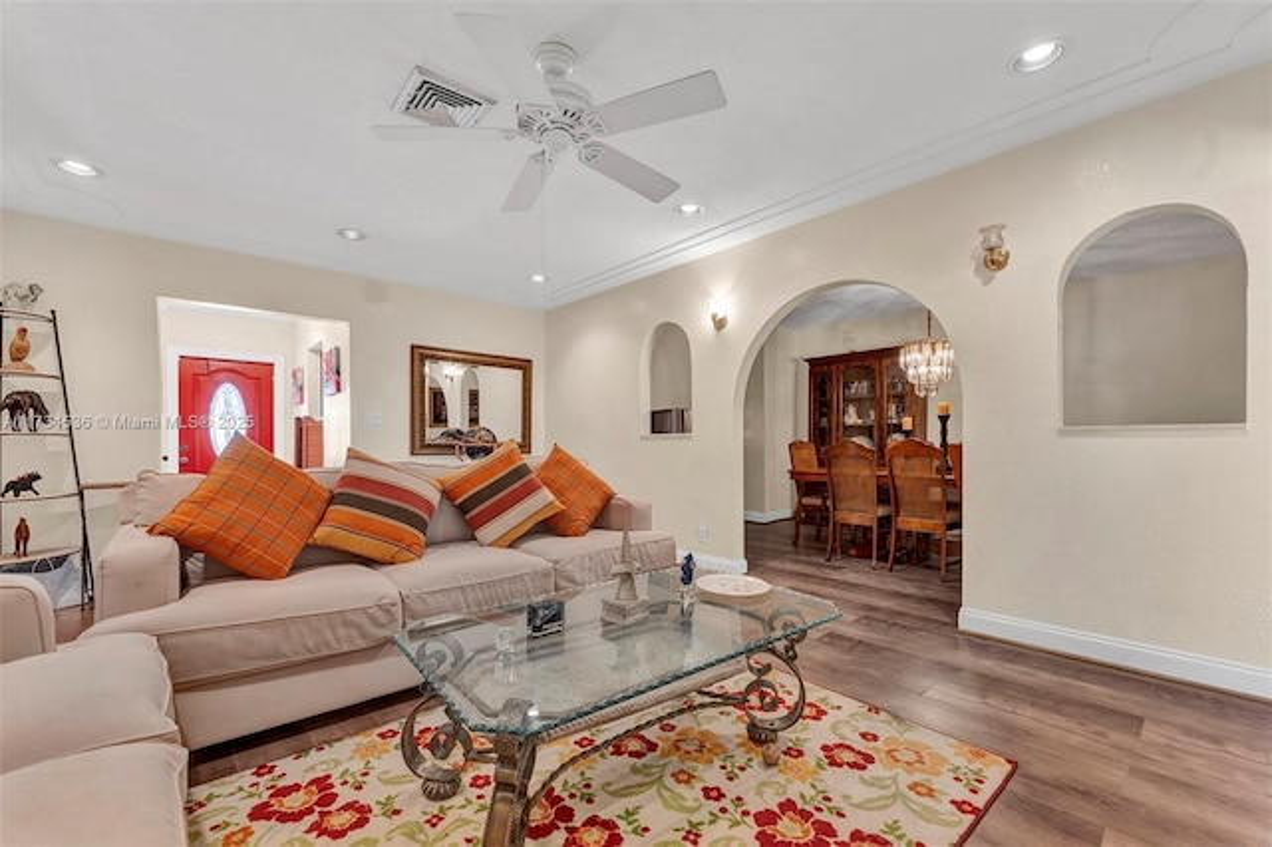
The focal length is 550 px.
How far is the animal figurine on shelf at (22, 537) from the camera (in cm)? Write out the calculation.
Edges: (22, 516), (22, 557)
True span ≈ 24.9 cm
Span in the image = 557 - 516 = 41 px
Distance from the camera = focal length × true span / span in the image = 550 × 24.9 / 41 = 334.0 cm
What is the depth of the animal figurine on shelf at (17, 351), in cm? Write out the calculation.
Edges: (25, 326), (17, 371)
True span ≈ 27.5 cm
Span in the image = √((25 - 17)² + (371 - 326)²) = 46 px
Distance from the camera = focal length × true span / span in the image = 550 × 27.5 / 46 = 328.8 cm
